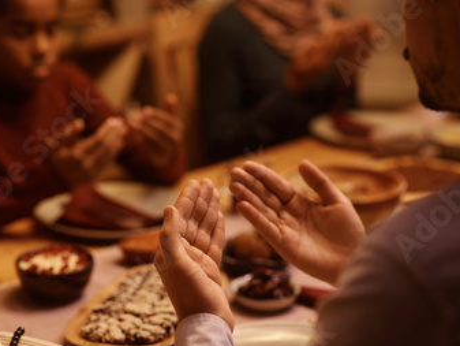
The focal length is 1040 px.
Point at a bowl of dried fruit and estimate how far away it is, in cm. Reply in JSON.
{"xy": [55, 272], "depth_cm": 171.2}
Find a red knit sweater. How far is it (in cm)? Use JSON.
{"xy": [3, 155], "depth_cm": 227.0}
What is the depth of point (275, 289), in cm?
168.4
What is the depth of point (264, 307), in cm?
167.1
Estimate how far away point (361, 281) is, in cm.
116.9
